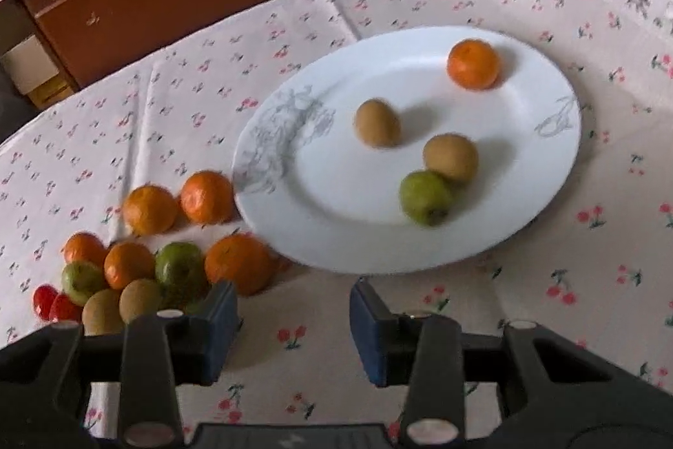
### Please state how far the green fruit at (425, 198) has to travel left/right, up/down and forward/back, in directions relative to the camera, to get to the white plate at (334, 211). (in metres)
left 0.038m, then down 0.009m, then forward 0.041m

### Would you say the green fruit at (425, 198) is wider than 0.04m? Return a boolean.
false

